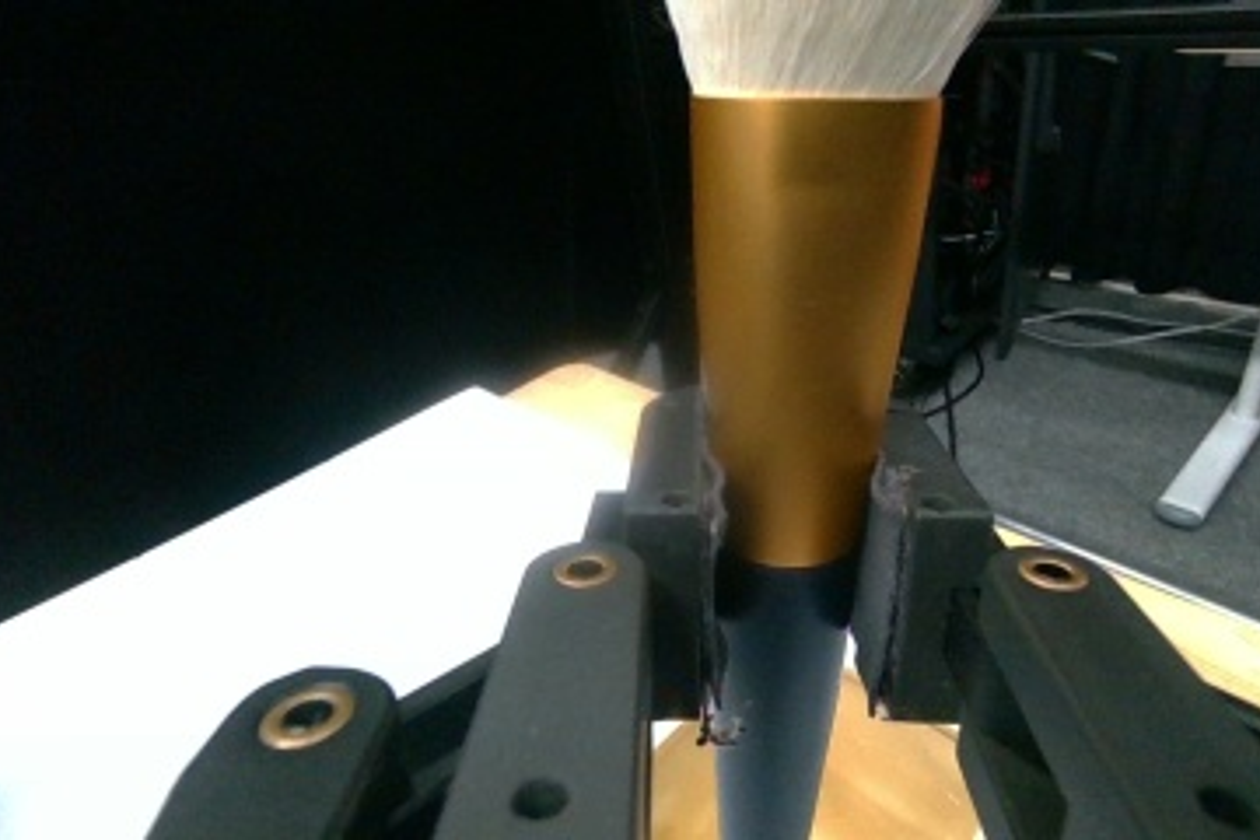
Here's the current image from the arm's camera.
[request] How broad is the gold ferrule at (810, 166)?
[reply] ~2.1 centimeters.
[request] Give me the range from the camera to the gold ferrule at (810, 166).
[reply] ~6.6 centimeters.
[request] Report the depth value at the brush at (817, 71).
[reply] ~6.2 centimeters.
